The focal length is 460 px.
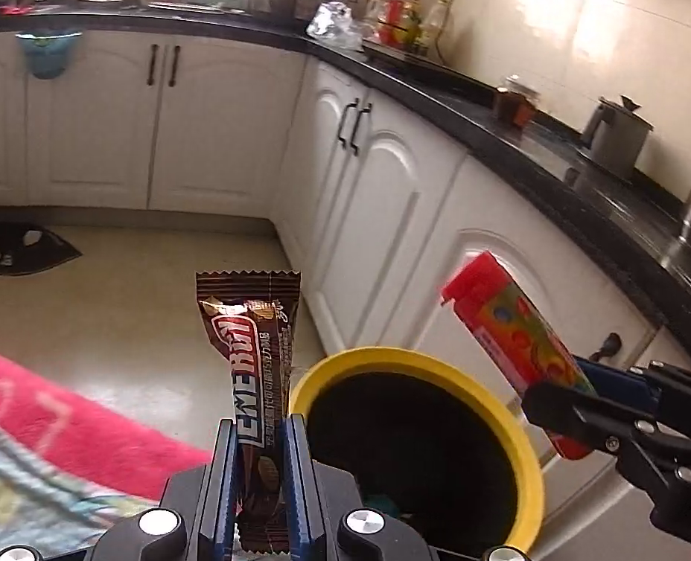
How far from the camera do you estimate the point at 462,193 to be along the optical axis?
676mm

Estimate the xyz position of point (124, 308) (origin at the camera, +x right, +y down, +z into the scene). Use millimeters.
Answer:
(-599, 69, 1150)

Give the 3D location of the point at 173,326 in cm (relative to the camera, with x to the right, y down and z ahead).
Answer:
(-45.8, 11.9, 116.1)

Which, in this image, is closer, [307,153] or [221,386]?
[221,386]

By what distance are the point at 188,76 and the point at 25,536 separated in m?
1.297

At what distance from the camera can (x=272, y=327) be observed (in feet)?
0.429

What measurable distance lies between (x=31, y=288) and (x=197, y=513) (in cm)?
131.2

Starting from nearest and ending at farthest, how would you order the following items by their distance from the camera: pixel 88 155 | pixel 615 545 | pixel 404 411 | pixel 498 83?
pixel 615 545 → pixel 404 411 → pixel 88 155 → pixel 498 83

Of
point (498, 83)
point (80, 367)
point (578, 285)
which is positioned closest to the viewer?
point (578, 285)

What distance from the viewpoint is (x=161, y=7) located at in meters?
1.185

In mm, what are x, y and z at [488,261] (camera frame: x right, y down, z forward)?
(56, -8, 174)

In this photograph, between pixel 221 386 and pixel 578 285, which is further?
pixel 221 386

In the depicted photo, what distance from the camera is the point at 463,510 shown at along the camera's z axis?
484 millimetres

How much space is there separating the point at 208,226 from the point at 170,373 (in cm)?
65.5

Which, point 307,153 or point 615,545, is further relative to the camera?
point 307,153

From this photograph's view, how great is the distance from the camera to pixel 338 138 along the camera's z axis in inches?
41.32

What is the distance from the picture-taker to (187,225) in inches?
59.10

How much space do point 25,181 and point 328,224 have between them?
0.973m

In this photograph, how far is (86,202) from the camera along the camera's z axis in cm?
131.2

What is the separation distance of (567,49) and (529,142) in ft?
2.312

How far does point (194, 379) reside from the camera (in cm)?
104.0

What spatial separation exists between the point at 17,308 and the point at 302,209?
854 millimetres

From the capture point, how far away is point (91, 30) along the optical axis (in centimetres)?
100.5
